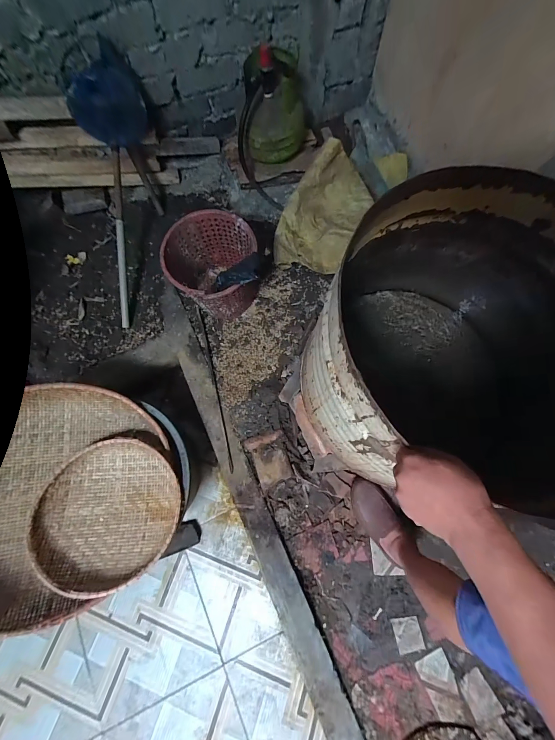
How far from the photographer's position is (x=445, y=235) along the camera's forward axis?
68.1 centimetres

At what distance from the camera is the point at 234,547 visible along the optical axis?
3.378 feet

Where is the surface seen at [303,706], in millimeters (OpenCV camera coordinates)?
(79, 1020, 895)

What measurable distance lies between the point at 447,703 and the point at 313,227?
5.090ft

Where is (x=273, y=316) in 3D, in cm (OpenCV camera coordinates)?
(-1.4, -20.1, 110.3)

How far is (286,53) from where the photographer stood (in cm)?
97.5

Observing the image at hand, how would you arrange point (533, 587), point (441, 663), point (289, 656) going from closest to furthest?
1. point (533, 587)
2. point (441, 663)
3. point (289, 656)

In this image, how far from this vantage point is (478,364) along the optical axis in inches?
32.24

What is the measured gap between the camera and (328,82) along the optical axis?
1.14 m

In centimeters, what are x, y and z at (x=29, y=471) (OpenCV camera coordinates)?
(-65.1, 26.7, 77.8)

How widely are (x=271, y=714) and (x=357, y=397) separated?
1.10m

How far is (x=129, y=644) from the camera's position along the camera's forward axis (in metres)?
0.96

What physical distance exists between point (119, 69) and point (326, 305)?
104.4 cm

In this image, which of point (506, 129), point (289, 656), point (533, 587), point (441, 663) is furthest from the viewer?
point (289, 656)

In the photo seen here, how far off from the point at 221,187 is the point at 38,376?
1.02m

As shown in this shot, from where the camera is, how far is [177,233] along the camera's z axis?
0.93 meters

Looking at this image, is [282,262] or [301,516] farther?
[282,262]

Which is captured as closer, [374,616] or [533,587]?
[533,587]

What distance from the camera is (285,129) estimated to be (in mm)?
1050

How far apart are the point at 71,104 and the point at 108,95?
11.4cm

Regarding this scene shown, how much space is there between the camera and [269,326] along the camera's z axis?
109.2 centimetres

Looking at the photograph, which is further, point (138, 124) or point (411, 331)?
point (138, 124)

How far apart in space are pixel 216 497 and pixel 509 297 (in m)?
1.08
